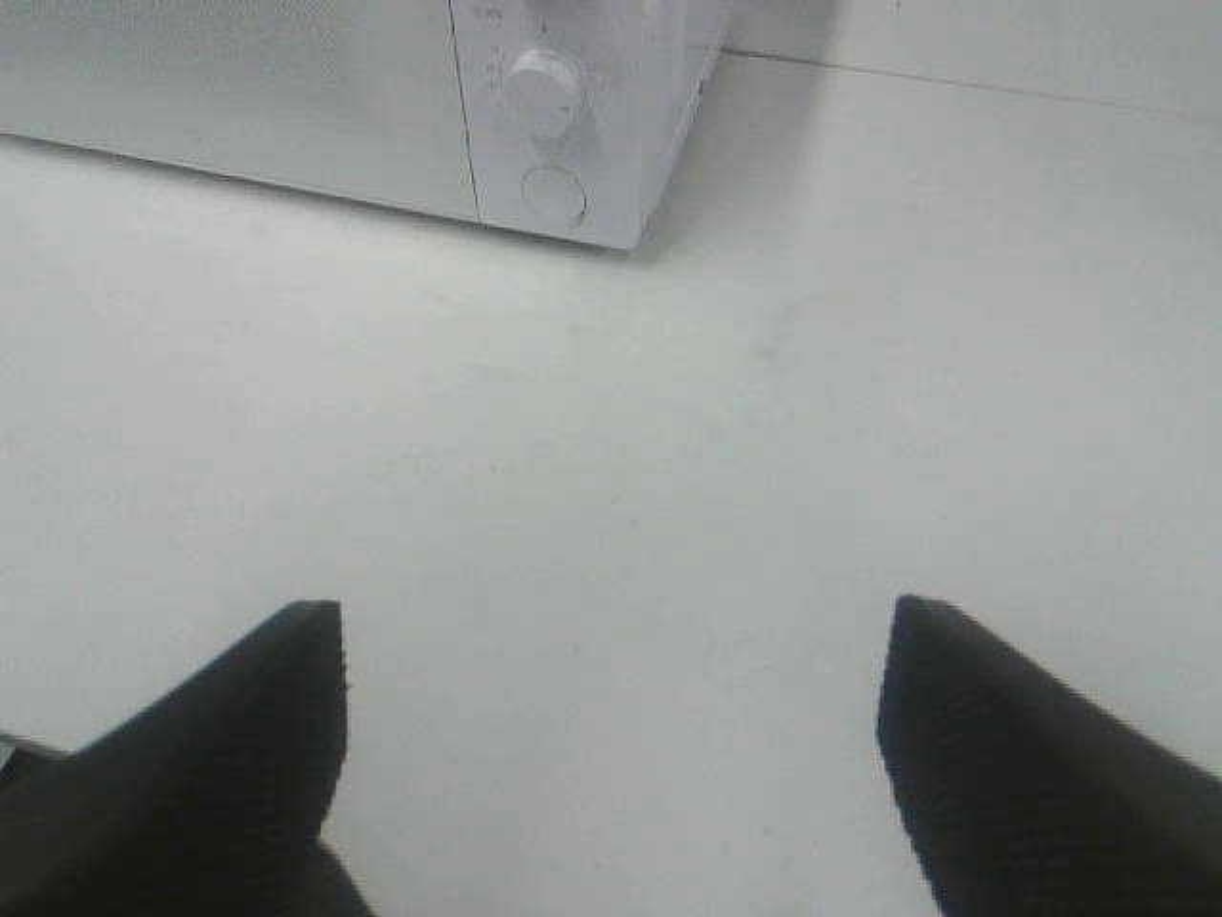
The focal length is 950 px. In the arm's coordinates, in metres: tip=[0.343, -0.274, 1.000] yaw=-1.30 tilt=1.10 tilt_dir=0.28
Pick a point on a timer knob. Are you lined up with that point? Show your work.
Timer knob: at (545, 85)
Spot straight below the gripper: below the picture
Gap right in the picture ≈ -0.025 m
Gap up in the picture ≈ 0.350 m
Picture right, in the arm's axes = (cos(yaw), sin(yaw)) = (cos(-1.30), sin(-1.30)) = (0.267, -0.964)
Picture up, in the arm's axes = (-sin(yaw), cos(yaw)) = (0.964, 0.267)
Move = gap right * picture right + gap up * picture up = -0.025 * (0.267, -0.964) + 0.350 * (0.964, 0.267) = (0.331, 0.118) m
New position = tip + move = (0.343, -0.274) + (0.331, 0.118) = (0.674, -0.156) m
Distance to move = sqrt(0.331^2 + 0.118^2) = 0.351 m
Lined up (within 0.02 m)? 0.351 >= 0.02, so no
